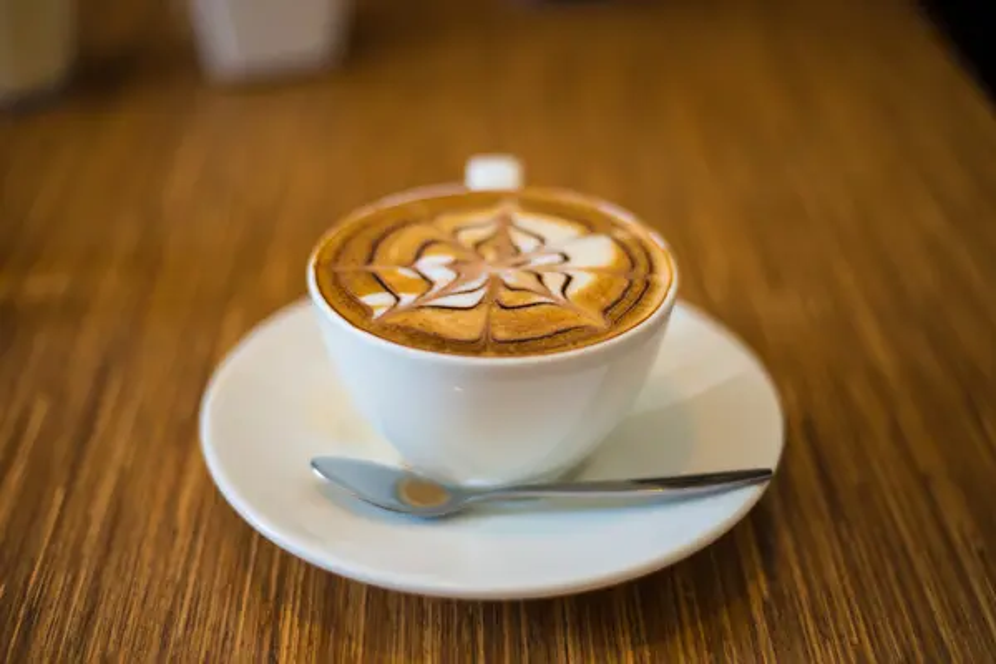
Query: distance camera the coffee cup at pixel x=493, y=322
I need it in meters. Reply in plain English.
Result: 0.374 m.
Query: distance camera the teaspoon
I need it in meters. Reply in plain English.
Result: 0.388 m.
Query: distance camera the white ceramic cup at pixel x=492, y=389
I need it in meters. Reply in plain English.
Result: 0.362 m.
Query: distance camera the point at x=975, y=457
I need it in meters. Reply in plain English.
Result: 0.436 m.
